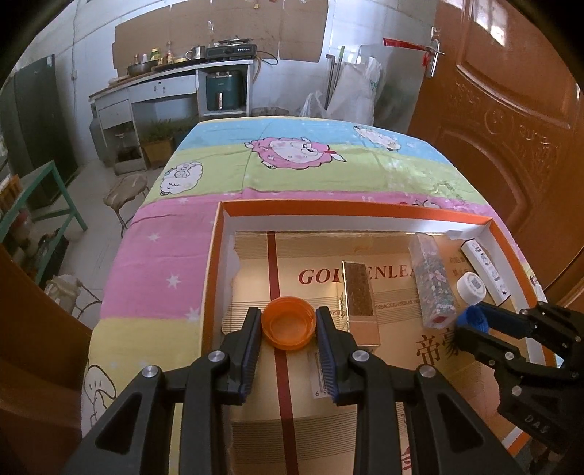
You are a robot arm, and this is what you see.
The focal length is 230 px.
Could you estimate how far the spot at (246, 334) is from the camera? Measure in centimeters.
9.3 centimeters.
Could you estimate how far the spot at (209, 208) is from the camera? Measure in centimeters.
19.5 centimeters.
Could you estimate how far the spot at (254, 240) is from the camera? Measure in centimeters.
17.1 centimeters.
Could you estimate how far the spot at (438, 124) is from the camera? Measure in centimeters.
60.2 centimeters.
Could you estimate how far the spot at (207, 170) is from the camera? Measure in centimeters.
24.1 centimeters.
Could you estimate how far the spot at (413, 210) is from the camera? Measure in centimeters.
17.4 centimeters.
